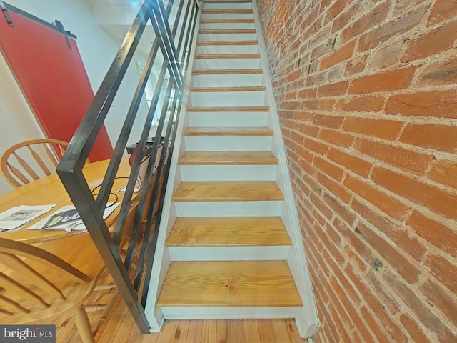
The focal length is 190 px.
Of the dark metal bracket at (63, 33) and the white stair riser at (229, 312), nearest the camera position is the white stair riser.
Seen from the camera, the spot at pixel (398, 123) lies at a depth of 51.3 centimeters.
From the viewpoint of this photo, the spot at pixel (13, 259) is 63.0 centimeters away.
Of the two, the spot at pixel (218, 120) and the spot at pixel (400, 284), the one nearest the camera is the spot at pixel (400, 284).
